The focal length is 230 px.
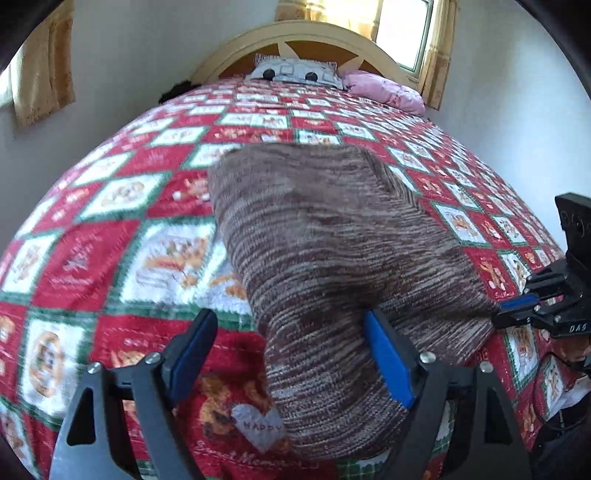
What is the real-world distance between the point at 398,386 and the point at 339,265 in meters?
0.063

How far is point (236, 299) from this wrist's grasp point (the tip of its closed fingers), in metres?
0.035

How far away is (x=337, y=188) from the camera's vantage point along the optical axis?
0.172m

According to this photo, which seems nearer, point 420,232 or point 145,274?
point 145,274

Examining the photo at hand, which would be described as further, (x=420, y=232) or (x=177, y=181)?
(x=177, y=181)

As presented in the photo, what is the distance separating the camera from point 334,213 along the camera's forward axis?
0.467ft

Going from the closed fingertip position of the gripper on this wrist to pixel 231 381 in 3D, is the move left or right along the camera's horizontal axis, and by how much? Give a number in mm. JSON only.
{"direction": "left", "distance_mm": 30}

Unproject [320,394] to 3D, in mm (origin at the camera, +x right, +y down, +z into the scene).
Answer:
(12, 56, 76)

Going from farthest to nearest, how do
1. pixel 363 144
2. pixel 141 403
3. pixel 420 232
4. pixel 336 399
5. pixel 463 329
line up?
pixel 363 144, pixel 420 232, pixel 463 329, pixel 336 399, pixel 141 403

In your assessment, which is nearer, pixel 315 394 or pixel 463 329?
pixel 315 394

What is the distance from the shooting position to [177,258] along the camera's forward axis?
154 mm

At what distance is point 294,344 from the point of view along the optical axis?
85mm

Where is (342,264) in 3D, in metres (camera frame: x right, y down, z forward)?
(0.027, 0.006, 0.111)

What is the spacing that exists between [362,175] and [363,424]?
197 mm

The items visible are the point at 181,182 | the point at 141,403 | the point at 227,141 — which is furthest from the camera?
the point at 227,141

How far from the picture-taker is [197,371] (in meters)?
0.082

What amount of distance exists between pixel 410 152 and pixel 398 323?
1.365 ft

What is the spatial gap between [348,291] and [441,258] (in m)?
0.097

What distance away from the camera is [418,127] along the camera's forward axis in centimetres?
71.3

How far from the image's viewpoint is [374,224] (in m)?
0.150

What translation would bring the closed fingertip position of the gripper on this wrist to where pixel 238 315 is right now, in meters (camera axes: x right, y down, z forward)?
(-0.031, 0.005, 0.003)

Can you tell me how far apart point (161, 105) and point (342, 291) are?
2.441 ft

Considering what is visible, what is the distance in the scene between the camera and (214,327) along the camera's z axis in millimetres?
105

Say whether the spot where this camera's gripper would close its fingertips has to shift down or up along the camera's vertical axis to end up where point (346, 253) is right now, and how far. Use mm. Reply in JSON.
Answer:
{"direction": "up", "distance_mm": 34}

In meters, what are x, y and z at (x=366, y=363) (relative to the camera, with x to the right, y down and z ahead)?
(0.035, 0.050, 0.088)

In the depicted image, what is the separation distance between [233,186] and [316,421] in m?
0.142

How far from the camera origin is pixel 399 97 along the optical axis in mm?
1074
